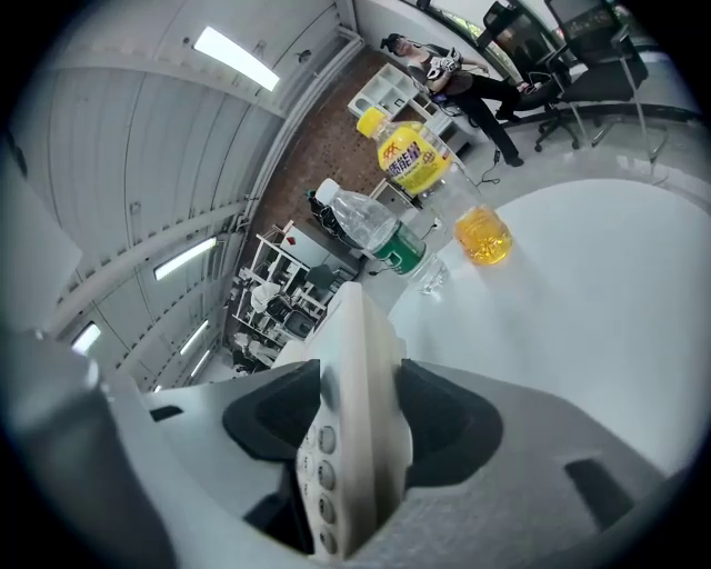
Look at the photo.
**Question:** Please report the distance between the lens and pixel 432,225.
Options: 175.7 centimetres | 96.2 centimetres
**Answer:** 175.7 centimetres

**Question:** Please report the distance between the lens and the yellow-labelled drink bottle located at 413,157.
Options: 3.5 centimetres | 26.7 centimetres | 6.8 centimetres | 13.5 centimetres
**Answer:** 13.5 centimetres

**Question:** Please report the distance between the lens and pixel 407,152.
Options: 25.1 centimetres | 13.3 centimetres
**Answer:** 13.3 centimetres

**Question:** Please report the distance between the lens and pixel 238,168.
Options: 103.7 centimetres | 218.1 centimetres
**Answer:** 218.1 centimetres

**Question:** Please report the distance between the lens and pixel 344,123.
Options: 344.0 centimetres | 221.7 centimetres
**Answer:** 221.7 centimetres

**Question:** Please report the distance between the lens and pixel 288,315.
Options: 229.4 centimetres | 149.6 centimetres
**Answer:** 229.4 centimetres

